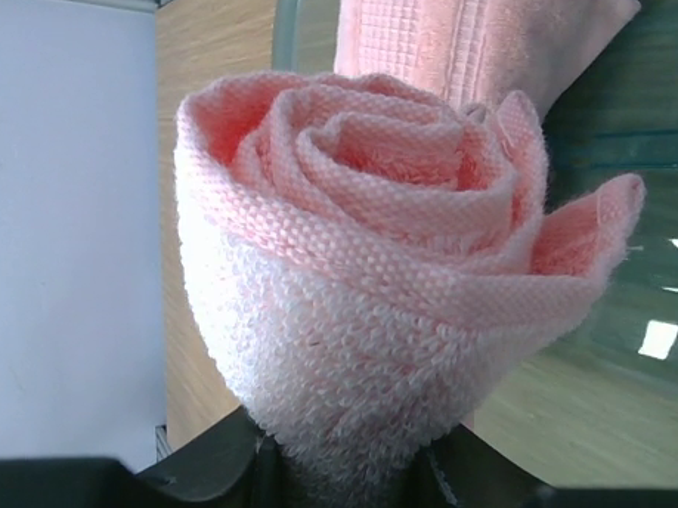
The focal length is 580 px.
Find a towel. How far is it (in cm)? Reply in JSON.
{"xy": [377, 263], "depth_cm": 7.4}
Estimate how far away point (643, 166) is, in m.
0.218
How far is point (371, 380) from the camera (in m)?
0.082
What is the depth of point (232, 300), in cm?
8.4
